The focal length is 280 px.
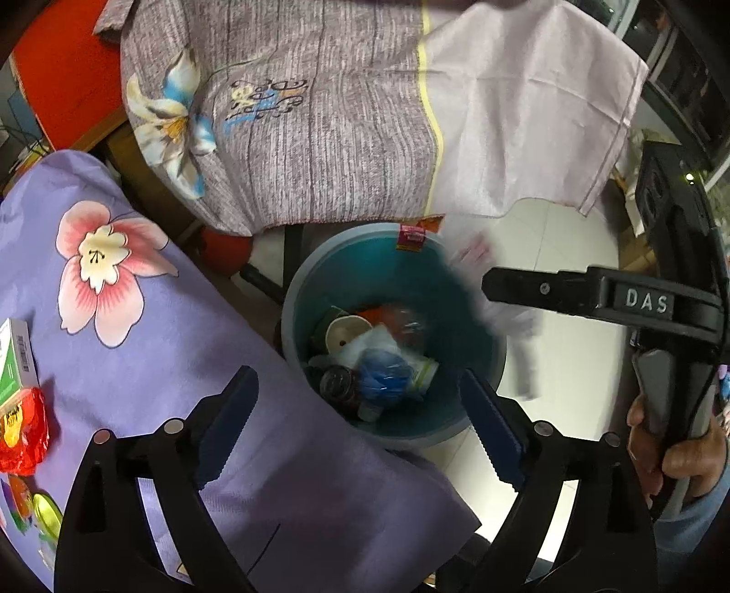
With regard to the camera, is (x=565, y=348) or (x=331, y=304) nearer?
(x=331, y=304)

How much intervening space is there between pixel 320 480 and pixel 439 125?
1.369ft

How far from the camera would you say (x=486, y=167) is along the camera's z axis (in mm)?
381

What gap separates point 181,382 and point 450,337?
12.71 inches

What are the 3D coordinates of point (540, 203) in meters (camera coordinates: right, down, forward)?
(0.846, -0.427, 1.035)

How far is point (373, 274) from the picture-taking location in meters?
0.367

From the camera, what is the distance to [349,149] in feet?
0.969

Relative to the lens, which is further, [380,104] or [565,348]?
[565,348]

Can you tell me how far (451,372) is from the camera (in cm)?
34.2

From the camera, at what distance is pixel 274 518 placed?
0.412 feet

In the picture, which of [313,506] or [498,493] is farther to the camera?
[498,493]

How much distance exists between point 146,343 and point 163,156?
0.332 m

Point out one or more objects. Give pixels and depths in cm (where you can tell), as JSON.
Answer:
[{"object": "red wrapper", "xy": [21, 429]}, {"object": "grey flowered cloth", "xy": [342, 114], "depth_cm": 29.2}, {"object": "can", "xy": [336, 383], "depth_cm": 31.8}, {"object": "clear plastic bottle", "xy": [406, 329]}, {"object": "purple cloth", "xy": [137, 319], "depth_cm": 15.7}, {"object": "blurred bag", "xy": [516, 329]}]

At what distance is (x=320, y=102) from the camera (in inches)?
11.35

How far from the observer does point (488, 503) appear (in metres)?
0.544

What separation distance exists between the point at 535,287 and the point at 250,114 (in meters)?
0.376

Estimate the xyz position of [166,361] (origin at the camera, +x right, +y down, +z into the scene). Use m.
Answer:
(-0.127, 0.044, 0.152)

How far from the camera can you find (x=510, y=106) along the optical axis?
30.2 centimetres
